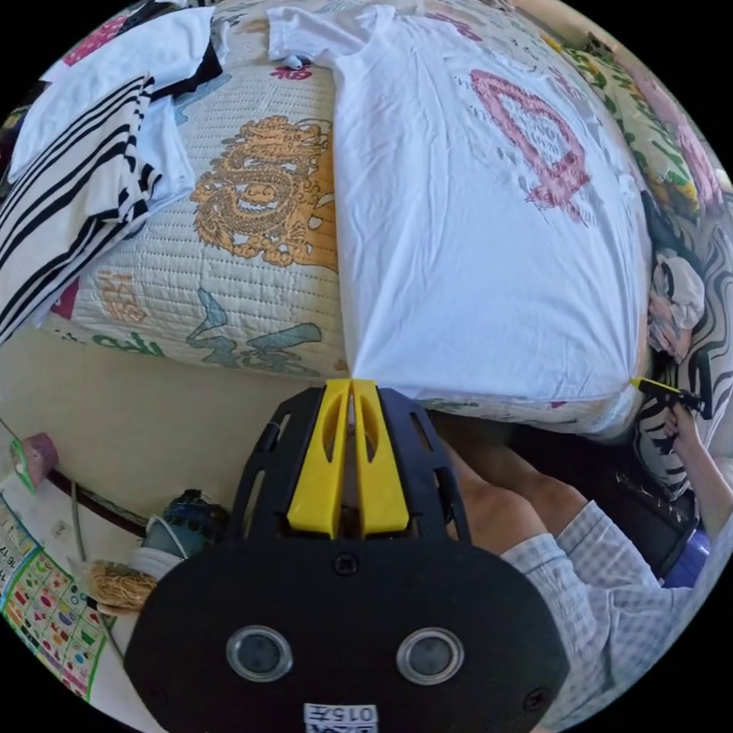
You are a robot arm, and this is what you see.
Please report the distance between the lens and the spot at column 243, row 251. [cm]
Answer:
Estimated at 16.4 centimeters.
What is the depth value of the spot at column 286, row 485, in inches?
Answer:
2.6 inches.
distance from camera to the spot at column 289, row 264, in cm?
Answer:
The depth is 17.5 centimeters.
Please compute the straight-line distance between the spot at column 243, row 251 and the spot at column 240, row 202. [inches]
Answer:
approx 1.8 inches
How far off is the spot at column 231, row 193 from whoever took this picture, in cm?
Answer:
I'd estimate 15.3 centimeters.
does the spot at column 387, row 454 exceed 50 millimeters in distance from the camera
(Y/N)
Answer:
Y
